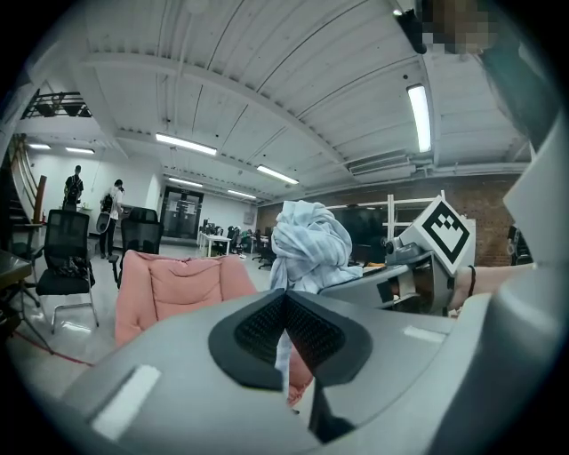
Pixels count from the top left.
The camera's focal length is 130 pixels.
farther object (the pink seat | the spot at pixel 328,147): the spot at pixel 328,147
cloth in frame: true
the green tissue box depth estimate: green tissue box not visible
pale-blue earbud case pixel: not visible
